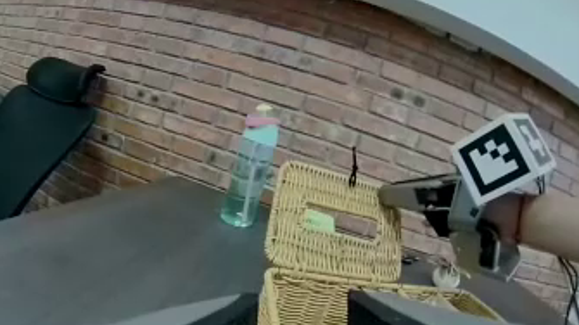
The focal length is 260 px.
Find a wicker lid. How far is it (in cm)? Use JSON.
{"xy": [298, 244], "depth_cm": 29.7}
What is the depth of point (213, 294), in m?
0.315
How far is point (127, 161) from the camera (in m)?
0.792
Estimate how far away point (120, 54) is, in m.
0.763
